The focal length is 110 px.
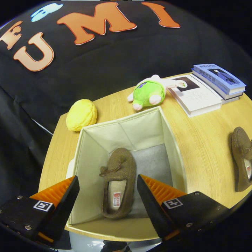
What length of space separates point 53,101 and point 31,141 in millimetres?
417

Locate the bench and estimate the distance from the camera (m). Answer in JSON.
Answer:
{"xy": [205, 140], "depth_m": 0.290}

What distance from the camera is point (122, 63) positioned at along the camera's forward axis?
569mm

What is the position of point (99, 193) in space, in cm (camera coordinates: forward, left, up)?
(24.0, 6.1, -19.8)

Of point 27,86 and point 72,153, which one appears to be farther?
point 27,86

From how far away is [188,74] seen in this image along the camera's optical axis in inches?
19.93

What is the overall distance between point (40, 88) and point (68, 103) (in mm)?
266

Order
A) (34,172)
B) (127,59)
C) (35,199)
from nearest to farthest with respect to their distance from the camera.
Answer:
(35,199), (127,59), (34,172)

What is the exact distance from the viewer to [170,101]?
453mm

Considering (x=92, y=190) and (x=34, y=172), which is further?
(x=34, y=172)

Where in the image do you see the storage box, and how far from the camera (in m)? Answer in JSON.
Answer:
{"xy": [90, 154], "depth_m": 0.255}

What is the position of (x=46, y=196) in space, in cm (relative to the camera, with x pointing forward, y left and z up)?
(6.8, 7.2, -7.7)

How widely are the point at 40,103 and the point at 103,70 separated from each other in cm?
57.2

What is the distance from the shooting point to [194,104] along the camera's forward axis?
353mm

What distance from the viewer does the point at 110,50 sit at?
0.497 meters

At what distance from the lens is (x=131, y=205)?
0.734 feet

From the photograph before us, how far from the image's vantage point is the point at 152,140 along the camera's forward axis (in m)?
0.307

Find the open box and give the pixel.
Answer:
(173, 147)

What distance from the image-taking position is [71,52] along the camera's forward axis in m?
0.469

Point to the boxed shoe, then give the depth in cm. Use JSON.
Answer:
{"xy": [122, 164], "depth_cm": 29.1}

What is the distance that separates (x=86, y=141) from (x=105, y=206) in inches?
8.23
